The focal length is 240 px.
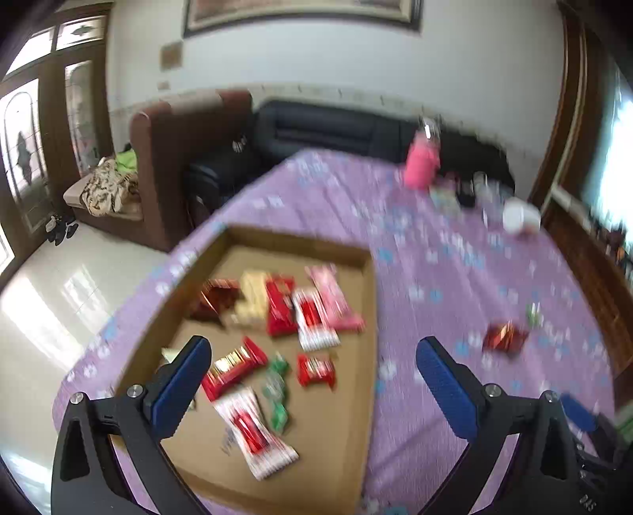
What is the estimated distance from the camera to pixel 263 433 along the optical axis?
15.7cm

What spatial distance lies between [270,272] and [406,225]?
27.7cm

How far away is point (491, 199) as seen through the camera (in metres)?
0.517

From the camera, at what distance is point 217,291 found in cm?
24.2

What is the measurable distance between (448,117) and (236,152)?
1442 millimetres

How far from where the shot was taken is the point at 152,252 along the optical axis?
139.4 cm

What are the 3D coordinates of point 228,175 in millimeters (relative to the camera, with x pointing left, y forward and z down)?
(468, 1199, -493)

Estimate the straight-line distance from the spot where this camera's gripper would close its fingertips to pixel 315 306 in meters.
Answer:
0.131

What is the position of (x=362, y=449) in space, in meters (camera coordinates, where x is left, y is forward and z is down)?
(-0.036, 0.140, 0.136)

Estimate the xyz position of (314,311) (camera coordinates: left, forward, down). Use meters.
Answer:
(0.000, 0.257, 0.048)

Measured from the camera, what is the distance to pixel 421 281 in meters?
0.328

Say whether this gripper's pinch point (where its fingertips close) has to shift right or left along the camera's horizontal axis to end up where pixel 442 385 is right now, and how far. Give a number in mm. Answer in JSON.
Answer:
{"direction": "right", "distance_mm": 51}

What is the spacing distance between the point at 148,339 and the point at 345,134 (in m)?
1.497

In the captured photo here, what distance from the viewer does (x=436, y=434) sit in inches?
6.81

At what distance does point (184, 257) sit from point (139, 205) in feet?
4.177

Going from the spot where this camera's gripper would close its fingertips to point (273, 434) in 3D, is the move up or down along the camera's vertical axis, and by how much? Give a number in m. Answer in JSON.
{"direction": "down", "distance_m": 0.106}

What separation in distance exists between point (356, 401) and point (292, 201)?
361 mm

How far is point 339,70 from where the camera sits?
1.266 metres

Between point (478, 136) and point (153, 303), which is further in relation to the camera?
point (478, 136)

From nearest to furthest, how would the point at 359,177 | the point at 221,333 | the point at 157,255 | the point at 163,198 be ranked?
the point at 221,333
the point at 359,177
the point at 163,198
the point at 157,255

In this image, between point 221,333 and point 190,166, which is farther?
point 190,166

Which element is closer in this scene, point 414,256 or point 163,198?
point 414,256

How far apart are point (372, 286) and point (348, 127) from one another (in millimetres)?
1377

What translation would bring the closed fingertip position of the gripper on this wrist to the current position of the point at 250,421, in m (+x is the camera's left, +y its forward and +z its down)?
(0.051, 0.031, 0.089)

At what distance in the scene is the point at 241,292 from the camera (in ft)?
0.870

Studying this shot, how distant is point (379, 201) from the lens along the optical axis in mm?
497

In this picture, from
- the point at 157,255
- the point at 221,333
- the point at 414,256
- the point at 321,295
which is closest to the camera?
the point at 221,333
